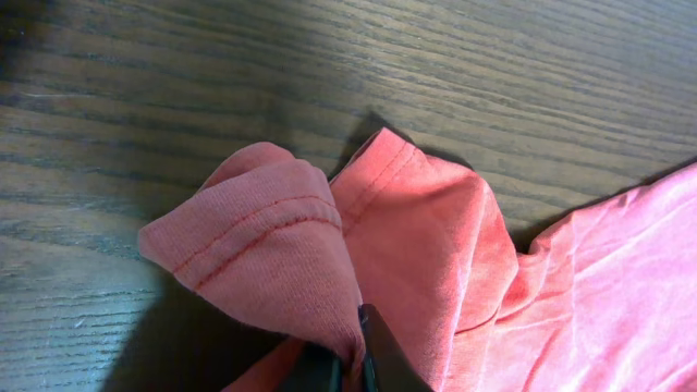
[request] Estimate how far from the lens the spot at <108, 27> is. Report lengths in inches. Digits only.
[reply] 5.1
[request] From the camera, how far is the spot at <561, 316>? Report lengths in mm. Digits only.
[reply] 213
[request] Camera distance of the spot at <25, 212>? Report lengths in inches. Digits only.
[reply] 4.8
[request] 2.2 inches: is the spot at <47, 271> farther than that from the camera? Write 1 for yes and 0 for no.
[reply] 1
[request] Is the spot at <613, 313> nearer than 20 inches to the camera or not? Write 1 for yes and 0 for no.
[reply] 1
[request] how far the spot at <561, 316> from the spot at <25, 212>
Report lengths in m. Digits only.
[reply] 0.265
